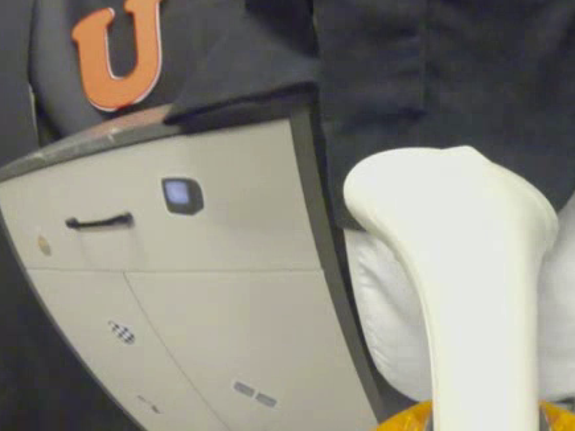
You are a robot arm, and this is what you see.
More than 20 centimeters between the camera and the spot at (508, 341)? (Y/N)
N

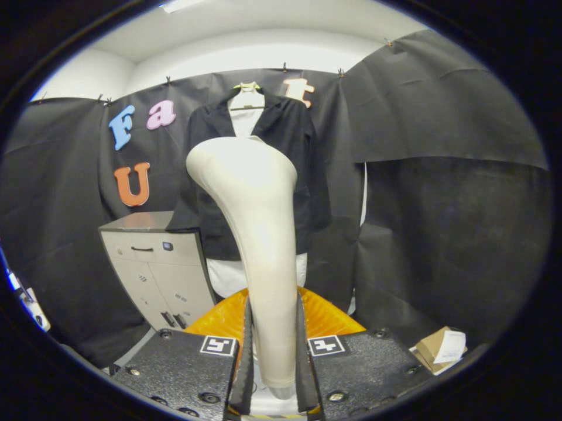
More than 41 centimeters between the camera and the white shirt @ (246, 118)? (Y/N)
Y

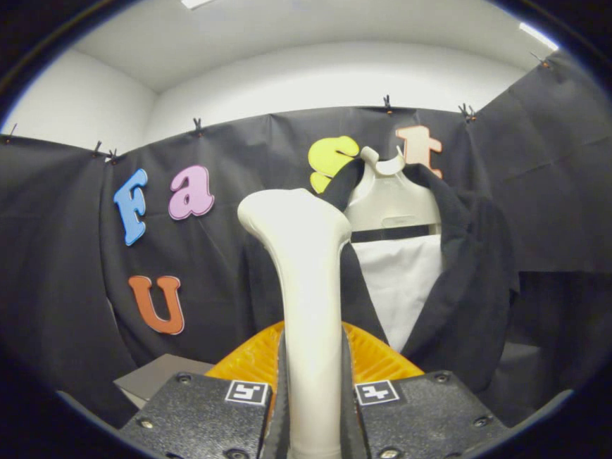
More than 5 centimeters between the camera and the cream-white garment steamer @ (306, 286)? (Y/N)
Y

